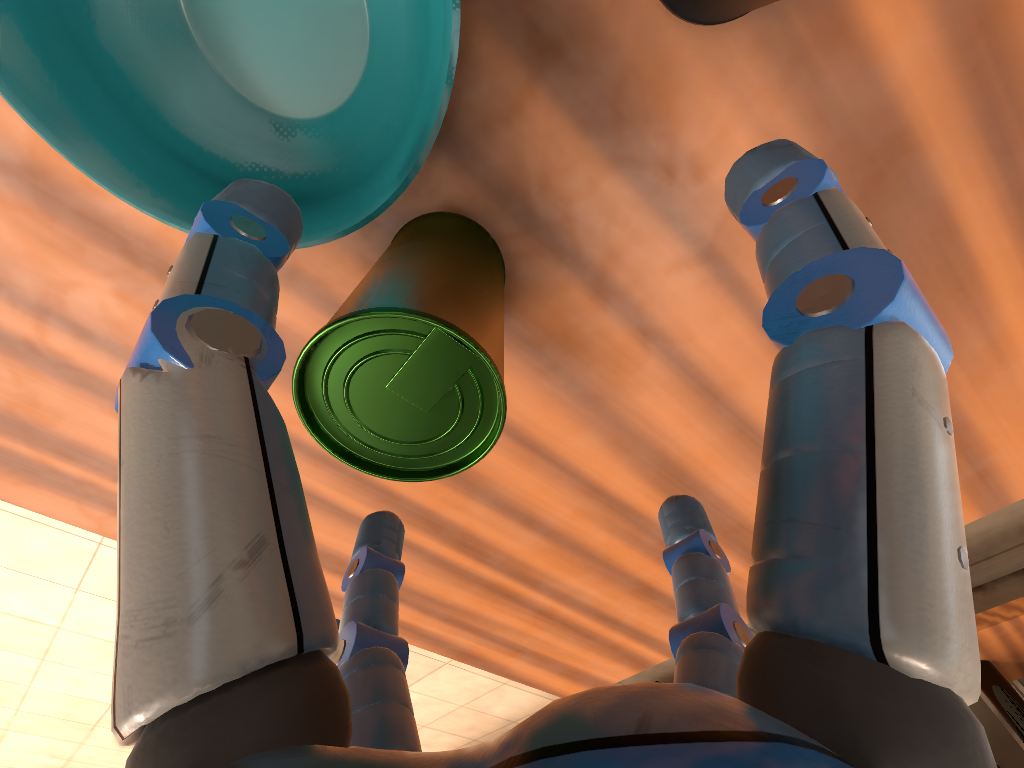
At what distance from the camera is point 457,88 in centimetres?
16.4

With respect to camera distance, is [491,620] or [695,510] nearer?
[695,510]

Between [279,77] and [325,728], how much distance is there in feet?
0.654

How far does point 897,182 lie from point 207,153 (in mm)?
287

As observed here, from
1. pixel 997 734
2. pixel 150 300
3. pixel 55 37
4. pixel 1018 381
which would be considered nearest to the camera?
pixel 55 37

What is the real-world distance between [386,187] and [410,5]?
61 mm

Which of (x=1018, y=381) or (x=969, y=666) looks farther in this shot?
(x=1018, y=381)

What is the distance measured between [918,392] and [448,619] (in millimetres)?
418

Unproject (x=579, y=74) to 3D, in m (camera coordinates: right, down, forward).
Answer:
(0.026, -0.120, 0.162)

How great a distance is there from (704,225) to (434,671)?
8.648ft

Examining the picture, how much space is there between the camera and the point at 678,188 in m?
0.186

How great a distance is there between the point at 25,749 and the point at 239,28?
15.760 feet

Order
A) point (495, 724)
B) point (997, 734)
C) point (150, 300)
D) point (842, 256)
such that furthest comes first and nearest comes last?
point (495, 724)
point (997, 734)
point (150, 300)
point (842, 256)

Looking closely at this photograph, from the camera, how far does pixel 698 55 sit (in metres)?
0.160

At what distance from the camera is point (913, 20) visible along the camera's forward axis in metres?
0.155

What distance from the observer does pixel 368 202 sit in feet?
0.457

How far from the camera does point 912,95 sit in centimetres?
16.8

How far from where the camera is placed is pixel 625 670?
45.4cm

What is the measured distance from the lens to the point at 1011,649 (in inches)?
52.70

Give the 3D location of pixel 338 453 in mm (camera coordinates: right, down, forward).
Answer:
(-51, 21, 124)

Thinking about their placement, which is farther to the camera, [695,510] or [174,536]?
[695,510]

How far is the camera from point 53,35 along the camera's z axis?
0.127 metres

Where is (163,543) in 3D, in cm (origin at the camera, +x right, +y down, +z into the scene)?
(-3.6, 1.6, 4.3)
